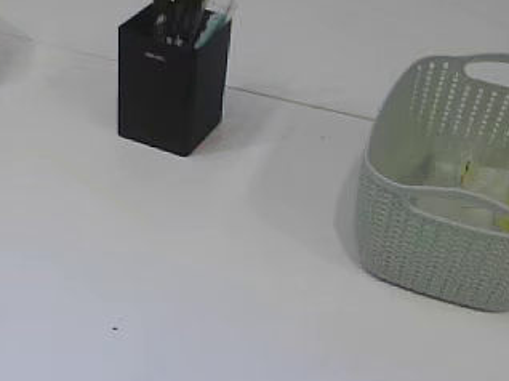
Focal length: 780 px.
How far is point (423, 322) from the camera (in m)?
0.548
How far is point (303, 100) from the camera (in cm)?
77.2
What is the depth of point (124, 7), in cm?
92.0
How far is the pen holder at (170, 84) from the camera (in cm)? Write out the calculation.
True size ≈ 9.5 cm
Edge pixels: (118, 75), (223, 87)
Apparent size = √((223 − 118)² + (87 − 75)²) = 106 px
Distance = focal length × true size ÷ apparent size = 780 × 9.5 ÷ 106 = 69.9 cm
